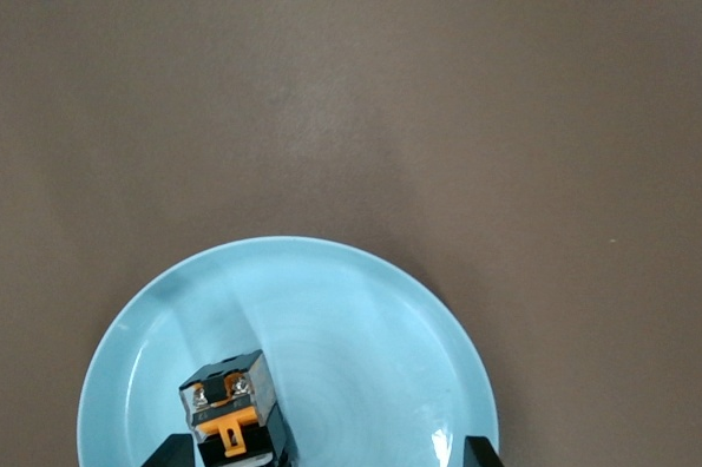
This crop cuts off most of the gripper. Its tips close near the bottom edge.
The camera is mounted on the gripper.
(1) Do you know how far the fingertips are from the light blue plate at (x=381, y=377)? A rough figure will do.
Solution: ~6 cm
